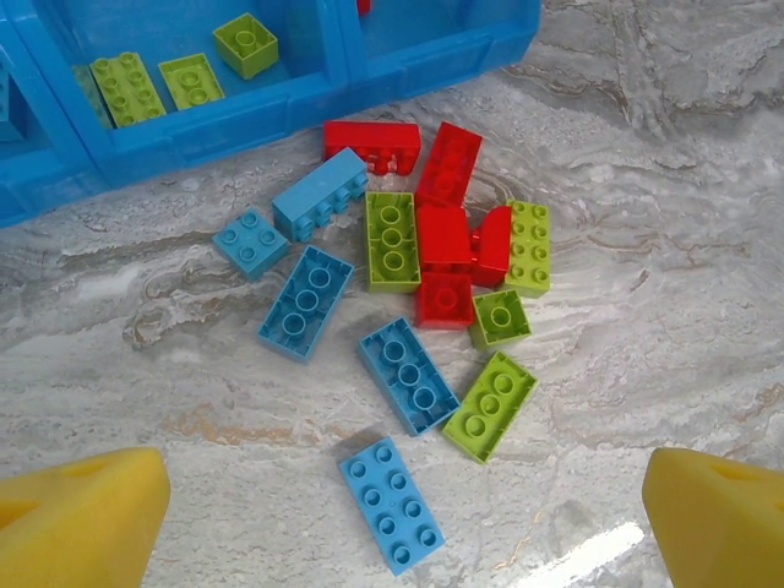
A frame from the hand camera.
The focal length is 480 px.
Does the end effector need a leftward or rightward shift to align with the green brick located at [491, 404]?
right
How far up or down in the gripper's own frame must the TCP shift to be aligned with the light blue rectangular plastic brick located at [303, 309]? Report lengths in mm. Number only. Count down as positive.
57
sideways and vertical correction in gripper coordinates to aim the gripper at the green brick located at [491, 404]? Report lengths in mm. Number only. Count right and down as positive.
[54, 116]
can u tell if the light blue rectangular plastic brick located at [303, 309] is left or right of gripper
left
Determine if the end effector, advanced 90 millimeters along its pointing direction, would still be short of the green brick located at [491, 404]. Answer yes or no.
Yes
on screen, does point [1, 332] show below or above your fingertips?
Above
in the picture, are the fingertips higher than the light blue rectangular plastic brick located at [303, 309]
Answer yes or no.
No
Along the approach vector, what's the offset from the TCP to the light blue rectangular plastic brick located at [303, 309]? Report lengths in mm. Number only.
179
